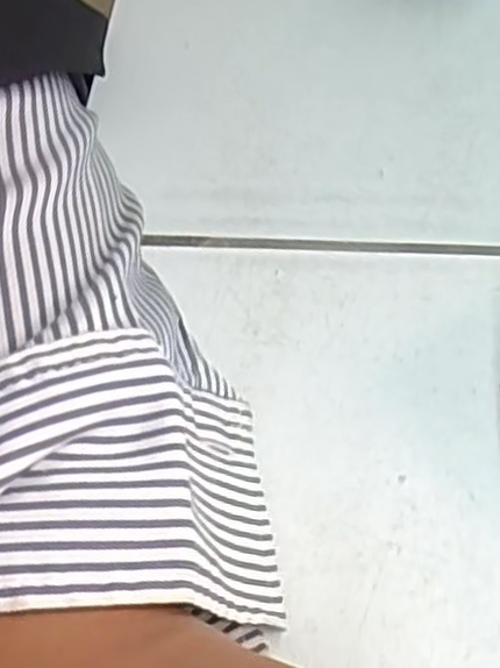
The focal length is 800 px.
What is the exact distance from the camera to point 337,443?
0.721 ft

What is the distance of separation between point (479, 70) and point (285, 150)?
7.7 cm

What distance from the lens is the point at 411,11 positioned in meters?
0.30

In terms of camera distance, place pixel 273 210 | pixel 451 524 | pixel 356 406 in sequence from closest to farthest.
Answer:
1. pixel 451 524
2. pixel 356 406
3. pixel 273 210

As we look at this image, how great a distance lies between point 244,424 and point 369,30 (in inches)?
6.39

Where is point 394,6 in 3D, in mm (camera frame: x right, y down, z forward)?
(55, -125, 298)

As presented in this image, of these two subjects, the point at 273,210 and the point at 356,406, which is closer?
the point at 356,406

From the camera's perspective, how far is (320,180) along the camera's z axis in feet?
0.86

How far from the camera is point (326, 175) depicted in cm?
26.2

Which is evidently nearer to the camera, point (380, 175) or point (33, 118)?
point (33, 118)

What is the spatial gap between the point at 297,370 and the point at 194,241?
5.7 cm

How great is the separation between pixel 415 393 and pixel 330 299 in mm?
40

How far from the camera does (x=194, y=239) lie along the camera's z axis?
10.14 inches

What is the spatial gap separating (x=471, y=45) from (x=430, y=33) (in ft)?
0.05

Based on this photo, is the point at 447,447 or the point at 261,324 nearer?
the point at 447,447

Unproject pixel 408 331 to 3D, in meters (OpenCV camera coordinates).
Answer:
(0.047, -0.001, 0.233)

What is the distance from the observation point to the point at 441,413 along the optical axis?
0.22 meters

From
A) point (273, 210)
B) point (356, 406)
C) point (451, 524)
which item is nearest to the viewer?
point (451, 524)

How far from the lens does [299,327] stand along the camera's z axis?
0.24m

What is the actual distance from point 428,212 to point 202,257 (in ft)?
0.24

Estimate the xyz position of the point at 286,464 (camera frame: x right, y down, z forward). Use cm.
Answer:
(1.0, 3.6, 21.7)

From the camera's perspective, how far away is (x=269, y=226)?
256 millimetres

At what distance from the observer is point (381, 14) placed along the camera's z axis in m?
0.30
